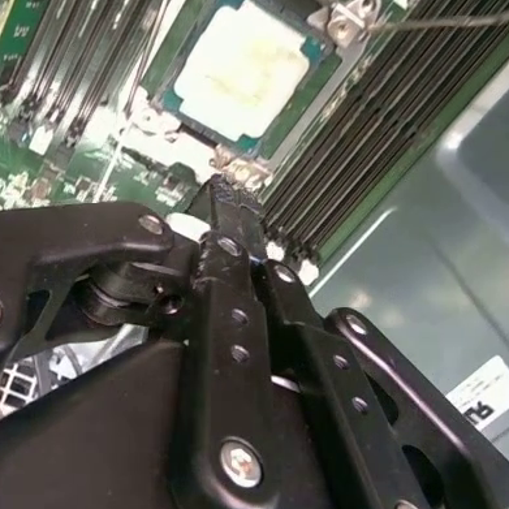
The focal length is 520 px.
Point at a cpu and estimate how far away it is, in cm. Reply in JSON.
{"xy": [245, 67], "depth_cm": 20.2}
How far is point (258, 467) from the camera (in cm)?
6.3
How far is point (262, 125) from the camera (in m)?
0.215
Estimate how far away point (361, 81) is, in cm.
21.2
